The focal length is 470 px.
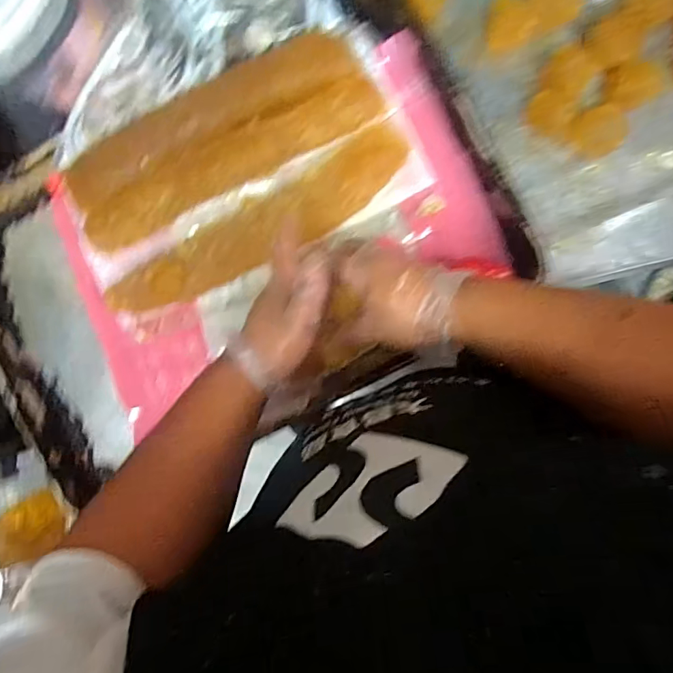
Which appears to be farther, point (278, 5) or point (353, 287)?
point (278, 5)

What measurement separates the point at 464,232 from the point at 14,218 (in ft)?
1.809

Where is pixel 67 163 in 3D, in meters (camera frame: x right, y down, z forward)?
(-0.292, -0.187, 0.512)

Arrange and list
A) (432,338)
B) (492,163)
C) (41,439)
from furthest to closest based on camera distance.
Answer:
1. (41,439)
2. (492,163)
3. (432,338)

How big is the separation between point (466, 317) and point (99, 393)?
0.463 m

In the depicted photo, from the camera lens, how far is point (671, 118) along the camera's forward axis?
1.558ft

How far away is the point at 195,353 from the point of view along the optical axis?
1.849 ft

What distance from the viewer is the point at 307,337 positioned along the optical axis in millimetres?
398

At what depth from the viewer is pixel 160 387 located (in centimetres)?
57.9

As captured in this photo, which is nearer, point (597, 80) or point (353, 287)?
point (353, 287)

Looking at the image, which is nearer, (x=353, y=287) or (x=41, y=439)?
(x=353, y=287)

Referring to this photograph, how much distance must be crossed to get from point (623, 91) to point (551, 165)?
0.094m

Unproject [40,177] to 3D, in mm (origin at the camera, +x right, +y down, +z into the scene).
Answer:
(-364, -195, 583)

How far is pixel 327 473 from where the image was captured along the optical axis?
0.949ft

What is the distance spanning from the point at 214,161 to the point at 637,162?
1.453 feet

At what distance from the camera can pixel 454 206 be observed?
19.38 inches

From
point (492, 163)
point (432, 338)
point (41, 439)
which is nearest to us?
point (432, 338)

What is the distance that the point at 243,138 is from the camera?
1.631ft

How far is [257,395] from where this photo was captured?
1.307 feet

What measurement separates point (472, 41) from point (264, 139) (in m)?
0.244

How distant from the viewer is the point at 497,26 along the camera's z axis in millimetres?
484

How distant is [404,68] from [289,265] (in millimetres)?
253

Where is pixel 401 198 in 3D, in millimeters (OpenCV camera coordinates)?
(71, -151, 517)
